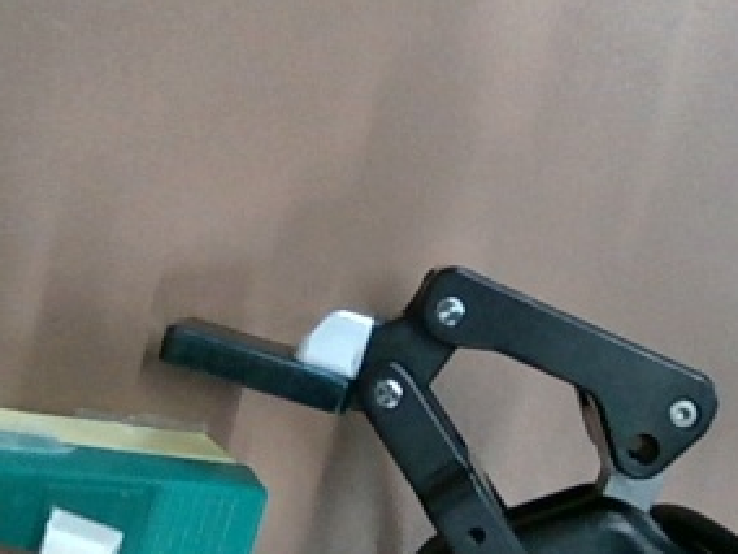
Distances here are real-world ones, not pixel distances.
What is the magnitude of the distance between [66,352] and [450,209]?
0.321 ft

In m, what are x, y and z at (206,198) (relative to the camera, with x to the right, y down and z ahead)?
(-0.034, -0.016, 0.209)

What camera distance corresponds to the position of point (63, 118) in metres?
0.189

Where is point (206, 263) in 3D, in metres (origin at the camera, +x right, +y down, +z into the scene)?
(-0.034, -0.003, 0.212)

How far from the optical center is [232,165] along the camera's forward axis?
0.211m

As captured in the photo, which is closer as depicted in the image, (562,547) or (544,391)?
(562,547)

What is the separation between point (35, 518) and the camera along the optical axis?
0.545 feet

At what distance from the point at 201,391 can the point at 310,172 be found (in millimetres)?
53

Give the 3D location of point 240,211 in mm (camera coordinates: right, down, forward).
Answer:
(-27, -14, 214)

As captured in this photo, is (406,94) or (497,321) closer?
(497,321)

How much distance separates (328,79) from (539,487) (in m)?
0.135

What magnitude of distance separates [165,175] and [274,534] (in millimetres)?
90

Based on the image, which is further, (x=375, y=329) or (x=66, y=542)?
(x=375, y=329)

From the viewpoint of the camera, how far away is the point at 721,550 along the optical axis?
17.8 cm

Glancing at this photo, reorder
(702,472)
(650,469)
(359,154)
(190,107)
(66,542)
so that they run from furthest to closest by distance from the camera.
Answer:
(702,472) → (359,154) → (190,107) → (650,469) → (66,542)

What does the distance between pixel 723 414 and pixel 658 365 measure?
0.171 metres

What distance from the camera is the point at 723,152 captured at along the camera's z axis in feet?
0.986

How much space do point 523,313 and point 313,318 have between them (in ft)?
0.218

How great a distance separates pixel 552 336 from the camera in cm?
17.6

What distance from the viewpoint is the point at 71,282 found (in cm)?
19.7

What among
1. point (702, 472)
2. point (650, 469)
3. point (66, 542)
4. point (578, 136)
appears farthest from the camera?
point (702, 472)

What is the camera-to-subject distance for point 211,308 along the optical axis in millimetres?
215

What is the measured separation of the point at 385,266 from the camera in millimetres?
239
